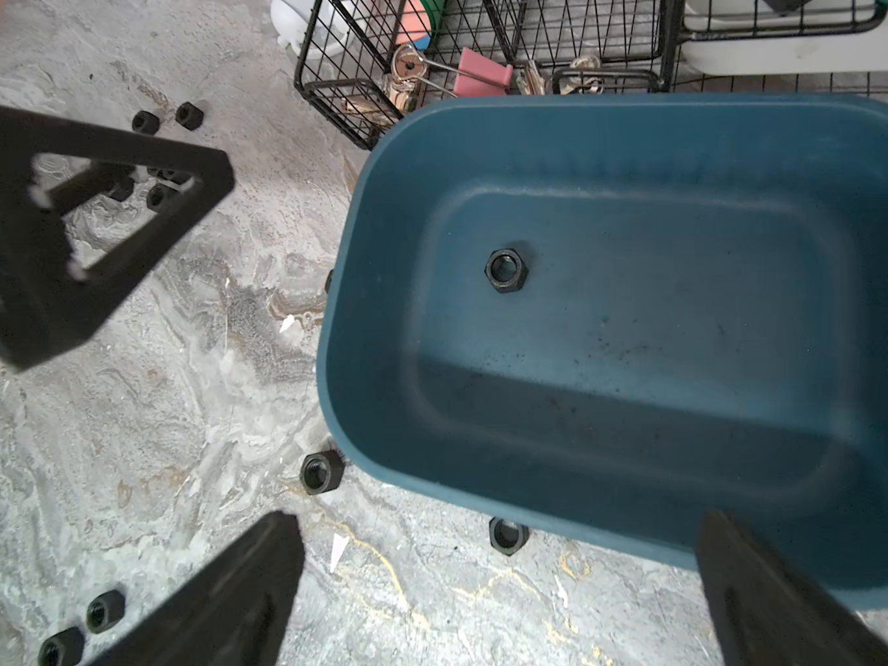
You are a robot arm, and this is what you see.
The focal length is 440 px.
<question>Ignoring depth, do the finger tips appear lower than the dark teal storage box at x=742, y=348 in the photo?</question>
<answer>Yes.</answer>
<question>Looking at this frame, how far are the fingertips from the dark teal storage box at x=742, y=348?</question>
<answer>16.7 centimeters.</answer>
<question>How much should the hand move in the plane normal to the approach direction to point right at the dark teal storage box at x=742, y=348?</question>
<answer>Right by 11.5 centimeters, down by 3.3 centimeters.</answer>
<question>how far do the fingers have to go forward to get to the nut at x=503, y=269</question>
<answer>16.6 centimeters.</answer>
